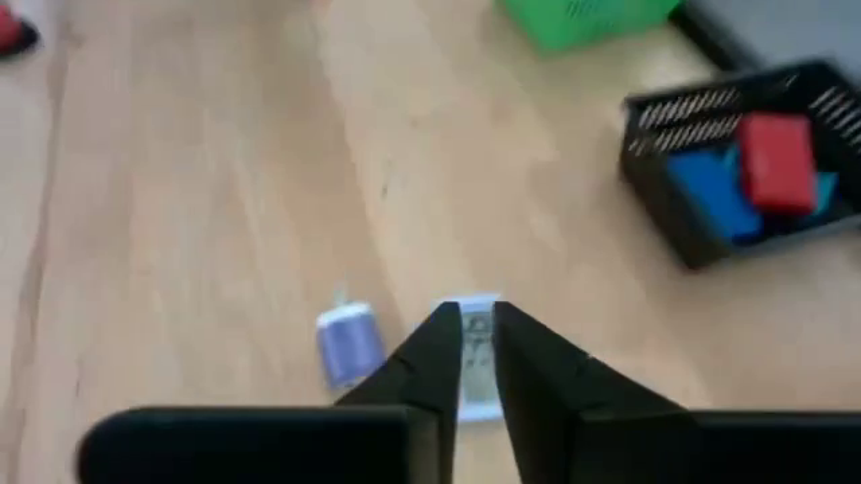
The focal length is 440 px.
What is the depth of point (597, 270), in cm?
26.2
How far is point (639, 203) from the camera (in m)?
0.283
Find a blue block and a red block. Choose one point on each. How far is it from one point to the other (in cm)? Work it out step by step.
Blue block: at (706, 182), depth ≈ 27.4 cm
Red block: at (778, 166), depth ≈ 26.3 cm
Difference across the image ≈ 3.8 cm
Depth difference = 27.4 - 26.3 = 1.1 cm
Total distance = sqrt(difference across the image^2 + depth difference^2) = sqrt(3.8^2 + 1.1^2) = 4.0 cm
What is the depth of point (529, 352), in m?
0.076
